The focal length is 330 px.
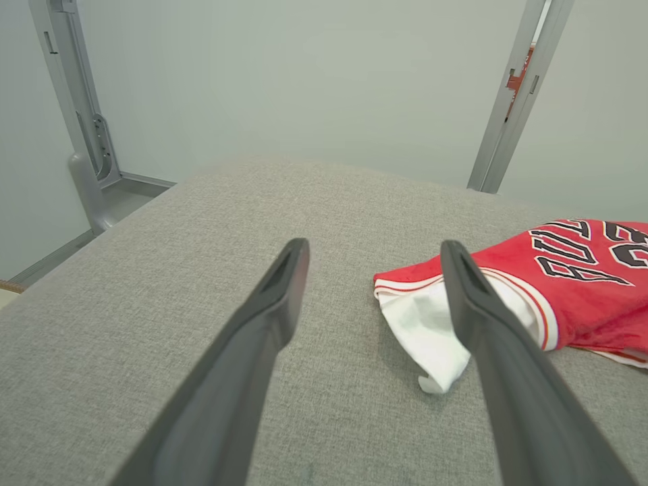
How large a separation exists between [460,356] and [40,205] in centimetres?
76.3

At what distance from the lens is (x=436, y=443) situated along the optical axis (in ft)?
0.580

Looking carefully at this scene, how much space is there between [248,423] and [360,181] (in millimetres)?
378

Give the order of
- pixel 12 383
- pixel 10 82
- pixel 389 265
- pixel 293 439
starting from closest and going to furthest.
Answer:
pixel 293 439 → pixel 12 383 → pixel 389 265 → pixel 10 82

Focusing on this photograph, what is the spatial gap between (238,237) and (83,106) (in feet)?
2.828

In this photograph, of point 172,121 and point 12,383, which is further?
point 172,121

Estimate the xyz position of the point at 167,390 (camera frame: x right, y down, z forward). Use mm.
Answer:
(-88, 84, 199)

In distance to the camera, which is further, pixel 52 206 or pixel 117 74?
pixel 117 74

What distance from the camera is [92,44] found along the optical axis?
0.812 metres

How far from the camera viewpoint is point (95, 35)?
797 millimetres

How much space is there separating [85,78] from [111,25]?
0.537 ft

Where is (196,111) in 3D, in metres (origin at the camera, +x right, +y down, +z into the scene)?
(-0.310, -0.323, 0.833)

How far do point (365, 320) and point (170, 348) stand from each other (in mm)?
127

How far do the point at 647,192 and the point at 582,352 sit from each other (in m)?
0.680

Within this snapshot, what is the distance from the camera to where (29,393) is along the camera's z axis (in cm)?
19.8

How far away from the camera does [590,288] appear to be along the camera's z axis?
0.217 m

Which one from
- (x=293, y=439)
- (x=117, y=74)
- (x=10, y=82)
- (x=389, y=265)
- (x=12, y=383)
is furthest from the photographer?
(x=117, y=74)

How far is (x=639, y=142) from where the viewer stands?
0.577 metres

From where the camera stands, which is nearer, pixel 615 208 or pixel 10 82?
pixel 10 82

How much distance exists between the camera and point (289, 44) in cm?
68.5

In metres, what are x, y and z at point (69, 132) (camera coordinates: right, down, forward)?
(-0.479, -0.209, 0.659)

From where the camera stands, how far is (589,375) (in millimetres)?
203

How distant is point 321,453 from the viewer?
0.174m
